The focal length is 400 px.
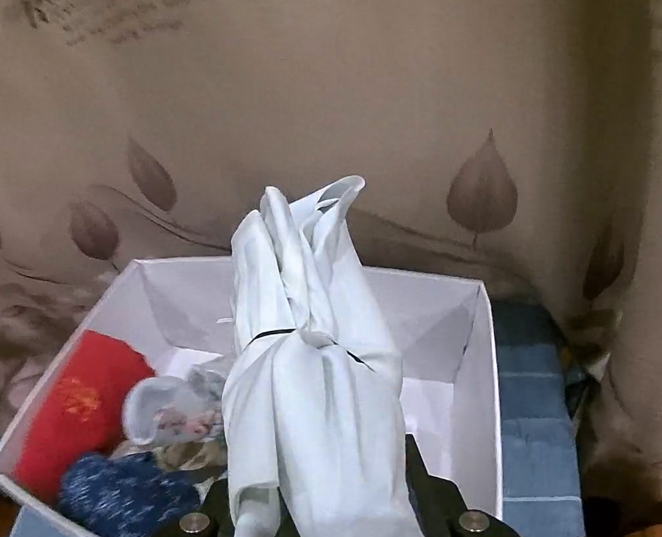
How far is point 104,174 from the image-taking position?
367mm

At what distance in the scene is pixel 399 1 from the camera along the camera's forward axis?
0.656 feet

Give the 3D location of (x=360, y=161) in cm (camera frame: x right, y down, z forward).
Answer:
(2.1, -7.8, 28.6)

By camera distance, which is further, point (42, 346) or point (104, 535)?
point (42, 346)

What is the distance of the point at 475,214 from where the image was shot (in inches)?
11.61

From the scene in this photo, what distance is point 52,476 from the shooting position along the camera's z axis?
18.2 centimetres

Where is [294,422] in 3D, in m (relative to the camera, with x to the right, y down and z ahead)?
(-0.008, 0.032, 0.080)

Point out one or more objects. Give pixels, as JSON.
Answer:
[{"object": "open white box", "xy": [479, 383]}]

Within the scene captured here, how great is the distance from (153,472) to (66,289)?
39.8 centimetres

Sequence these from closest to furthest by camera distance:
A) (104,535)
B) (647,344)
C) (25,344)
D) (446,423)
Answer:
(104,535)
(647,344)
(446,423)
(25,344)

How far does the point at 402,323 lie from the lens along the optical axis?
12.39 inches

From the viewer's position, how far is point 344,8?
0.208 meters

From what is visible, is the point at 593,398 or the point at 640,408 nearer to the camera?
the point at 640,408

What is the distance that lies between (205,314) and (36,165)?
0.873 feet

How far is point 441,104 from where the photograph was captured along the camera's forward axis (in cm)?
23.9

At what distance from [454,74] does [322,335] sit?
20.3 cm

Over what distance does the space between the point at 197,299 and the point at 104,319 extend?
0.086 metres

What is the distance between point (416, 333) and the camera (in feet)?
1.036
